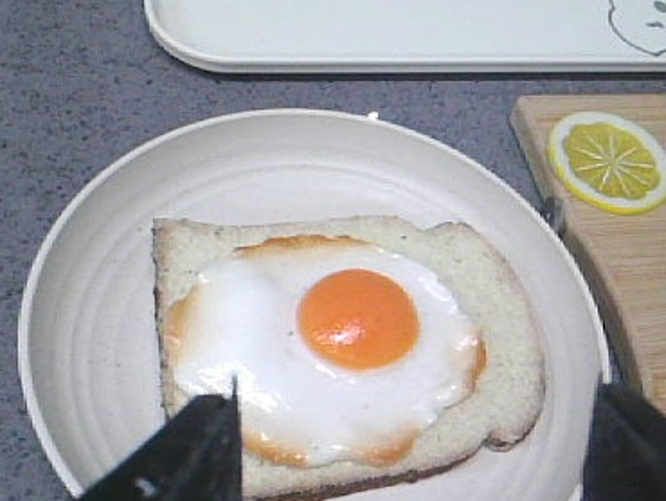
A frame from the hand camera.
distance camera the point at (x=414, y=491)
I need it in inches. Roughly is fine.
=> Its depth is about 12 inches.
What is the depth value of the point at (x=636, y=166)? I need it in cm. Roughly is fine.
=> Roughly 38 centimeters from the viewpoint.
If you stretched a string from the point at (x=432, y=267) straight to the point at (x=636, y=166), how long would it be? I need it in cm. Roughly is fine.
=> Roughly 12 centimeters.
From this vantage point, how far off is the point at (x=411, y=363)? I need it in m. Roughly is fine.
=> Depth: 0.30 meters.
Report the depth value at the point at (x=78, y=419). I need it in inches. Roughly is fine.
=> The depth is 11 inches.
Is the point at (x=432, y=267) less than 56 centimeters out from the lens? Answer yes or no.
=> Yes
